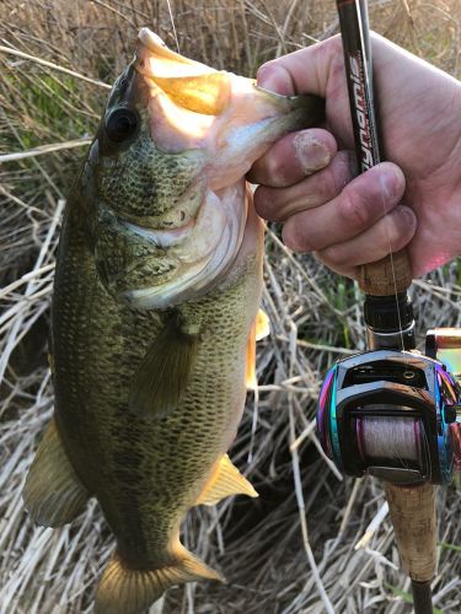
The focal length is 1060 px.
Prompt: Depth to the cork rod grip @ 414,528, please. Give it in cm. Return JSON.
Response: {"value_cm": 49}

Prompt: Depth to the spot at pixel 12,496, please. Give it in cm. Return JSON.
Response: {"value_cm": 69}

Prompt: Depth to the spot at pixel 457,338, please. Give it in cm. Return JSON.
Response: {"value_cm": 47}

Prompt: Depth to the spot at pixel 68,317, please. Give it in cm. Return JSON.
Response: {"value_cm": 49}

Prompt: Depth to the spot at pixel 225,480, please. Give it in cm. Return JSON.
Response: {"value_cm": 55}

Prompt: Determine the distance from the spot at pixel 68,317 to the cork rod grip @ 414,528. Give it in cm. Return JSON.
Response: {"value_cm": 19}

